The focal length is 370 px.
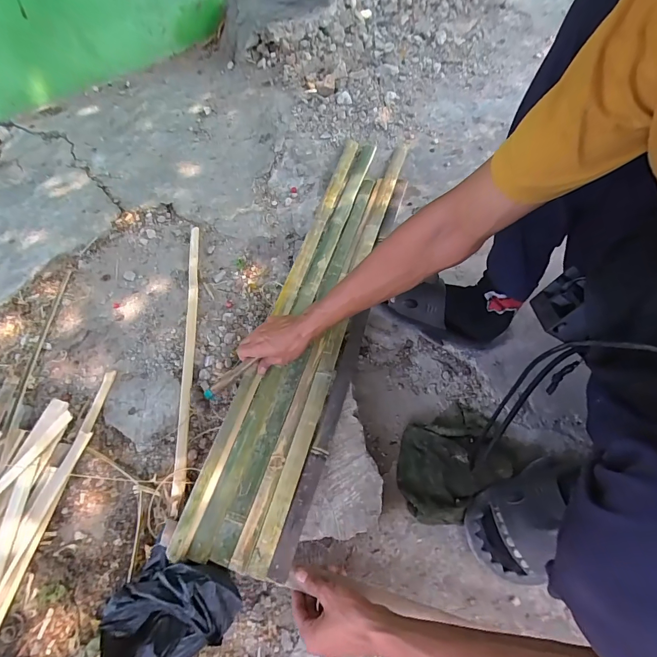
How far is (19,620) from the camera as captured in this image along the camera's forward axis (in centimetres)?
57.3

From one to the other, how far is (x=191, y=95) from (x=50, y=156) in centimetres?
58.1

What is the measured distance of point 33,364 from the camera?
82.5cm

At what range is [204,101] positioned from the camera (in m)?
1.343

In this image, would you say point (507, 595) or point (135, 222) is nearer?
point (507, 595)

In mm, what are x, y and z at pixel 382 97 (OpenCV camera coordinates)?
(169, -723, 1121)

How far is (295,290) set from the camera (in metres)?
0.765

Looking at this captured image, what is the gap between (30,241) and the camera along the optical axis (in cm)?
104.5

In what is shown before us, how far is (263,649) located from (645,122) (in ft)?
2.416

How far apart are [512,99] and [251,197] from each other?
0.838m

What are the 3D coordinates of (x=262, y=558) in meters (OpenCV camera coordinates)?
(-0.094, 0.327, 0.530)

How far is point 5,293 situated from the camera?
0.961m

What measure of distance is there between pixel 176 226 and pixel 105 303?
0.289m

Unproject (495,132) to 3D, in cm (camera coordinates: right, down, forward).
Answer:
(47.1, -55.6, 103.2)

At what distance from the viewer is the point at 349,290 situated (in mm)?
515

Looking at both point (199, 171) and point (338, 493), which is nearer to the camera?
point (338, 493)

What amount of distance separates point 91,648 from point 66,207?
3.750ft

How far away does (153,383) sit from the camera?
2.481 ft

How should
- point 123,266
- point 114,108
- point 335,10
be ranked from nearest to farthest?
point 123,266 → point 335,10 → point 114,108

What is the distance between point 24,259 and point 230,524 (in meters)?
0.988

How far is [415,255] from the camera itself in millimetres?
446

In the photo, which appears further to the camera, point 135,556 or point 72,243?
point 72,243

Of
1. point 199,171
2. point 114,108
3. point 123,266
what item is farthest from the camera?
point 114,108
